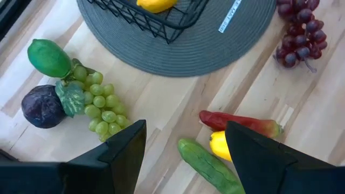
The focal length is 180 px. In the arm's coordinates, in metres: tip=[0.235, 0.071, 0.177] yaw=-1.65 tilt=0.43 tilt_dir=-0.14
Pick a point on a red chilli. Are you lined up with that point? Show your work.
Red chilli: pixel (252, 123)
Going straight down, the gripper lands at: (177, 118)
Error right in the picture ≈ 0.118 m
Error up in the picture ≈ -0.007 m
Picture right, in the arm's axes = (cos(yaw), sin(yaw)) = (cos(-1.65), sin(-1.65)) = (-0.079, -0.997)
Picture up, in the arm's axes = (-sin(yaw), cos(yaw)) = (0.997, -0.079)
Move = error right × picture right + error up × picture up = 0.118 × (-0.079, -0.997) + (-0.007) × (0.997, -0.079) = (-0.016, -0.117) m
Goal = tip + move = (0.235, 0.071) + (-0.016, -0.117) = (0.219, -0.046) m
Length of the move = √((-0.016)² + (-0.117)²) = 0.118 m
Lined up (within 0.02 m)? 0.118 ≥ 0.02, so no
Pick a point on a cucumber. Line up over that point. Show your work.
Cucumber: pixel (207, 167)
Going straight down, the gripper lands at: (177, 118)
Error right in the picture ≈ 0.046 m
Error up in the picture ≈ -0.073 m
Picture right, in the arm's axes = (cos(yaw), sin(yaw)) = (cos(-1.65), sin(-1.65)) = (-0.079, -0.997)
Picture up, in the arm's axes = (-sin(yaw), cos(yaw)) = (0.997, -0.079)
Move = error right × picture right + error up × picture up = 0.046 × (-0.079, -0.997) + (-0.073) × (0.997, -0.079) = (-0.076, -0.040) m
Goal = tip + move = (0.235, 0.071) + (-0.076, -0.040) = (0.159, 0.031) m
Length of the move = √((-0.076)² + (-0.040)²) = 0.086 m
Lined up before the move (within 0.02 m)? 0.086 ≥ 0.02, so no
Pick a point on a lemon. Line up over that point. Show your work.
Lemon: pixel (219, 145)
Going straight down, the gripper lands at: (177, 118)
Error right in the picture ≈ 0.062 m
Error up in the picture ≈ -0.039 m
Picture right, in the arm's axes = (cos(yaw), sin(yaw)) = (cos(-1.65), sin(-1.65)) = (-0.079, -0.997)
Picture up, in the arm's axes = (-sin(yaw), cos(yaw)) = (0.997, -0.079)
Move = error right × picture right + error up × picture up = 0.062 × (-0.079, -0.997) + (-0.039) × (0.997, -0.079) = (-0.044, -0.059) m
Goal = tip + move = (0.235, 0.071) + (-0.044, -0.059) = (0.191, 0.012) m
Length of the move = √((-0.044)² + (-0.059)²) = 0.074 m
Lined up before the move (within 0.02 m)? 0.074 ≥ 0.02, so no
